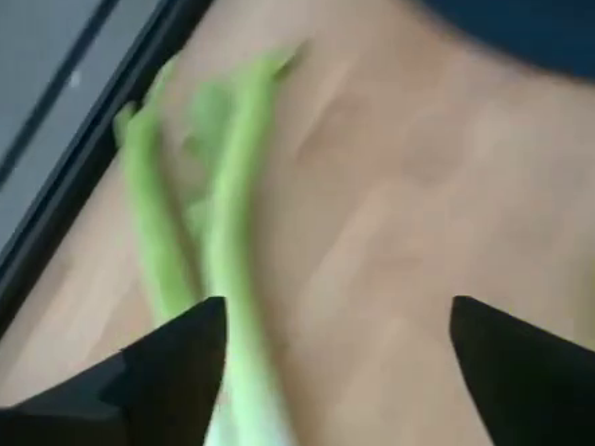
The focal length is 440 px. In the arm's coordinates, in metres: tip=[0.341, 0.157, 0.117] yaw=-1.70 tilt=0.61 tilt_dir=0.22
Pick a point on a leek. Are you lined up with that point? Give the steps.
Leek: at (227, 251)
Spot straight below the gripper: (372, 329)
Error right in the picture ~ -0.067 m
Error up in the picture ~ 0.038 m
Picture right, in the arm's axes = (cos(yaw), sin(yaw)) = (cos(-1.70), sin(-1.70)) = (-0.129, -0.992)
Picture up, in the arm's axes = (-sin(yaw), cos(yaw)) = (0.992, -0.129)
Move = error right * picture right + error up * picture up = -0.067 * (-0.129, -0.992) + 0.038 * (0.992, -0.129) = (0.046, 0.062) m
Goal = tip + move = (0.341, 0.157) + (0.046, 0.062) = (0.387, 0.219) m
Distance to move = sqrt(0.046**2 + 0.062**2) = 0.077 m
Lined up (within 0.02 m)? 0.077 >= 0.02, so no
